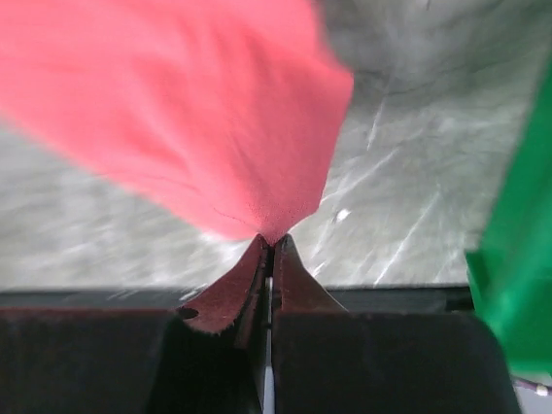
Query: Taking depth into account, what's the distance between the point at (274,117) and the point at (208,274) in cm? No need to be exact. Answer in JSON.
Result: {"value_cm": 16}
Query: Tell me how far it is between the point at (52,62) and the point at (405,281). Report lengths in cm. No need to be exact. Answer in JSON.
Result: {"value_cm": 25}
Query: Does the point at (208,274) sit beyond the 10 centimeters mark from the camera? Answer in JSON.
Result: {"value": true}
